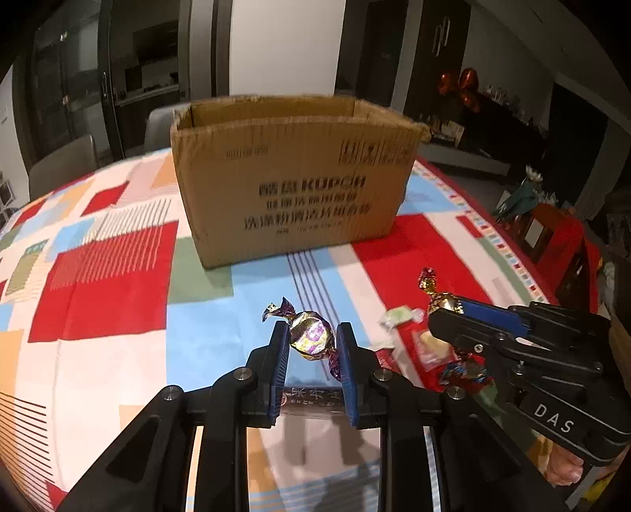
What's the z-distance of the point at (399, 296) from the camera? 24.4 centimeters.
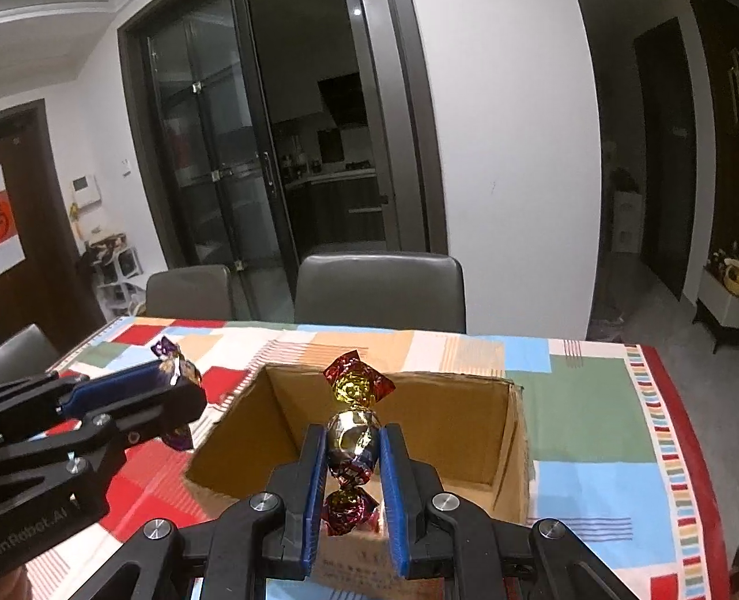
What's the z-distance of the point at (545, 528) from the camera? 6.1 centimeters.
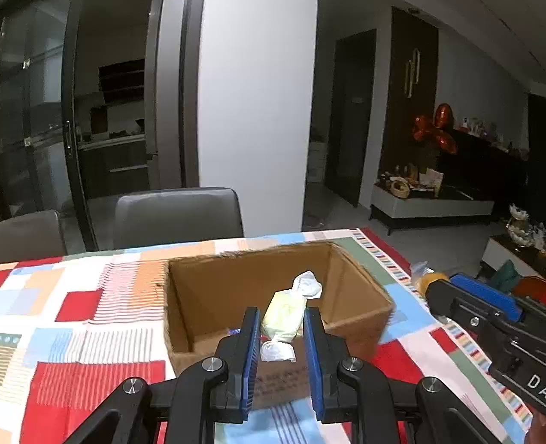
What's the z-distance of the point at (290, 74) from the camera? 121.0 centimeters.
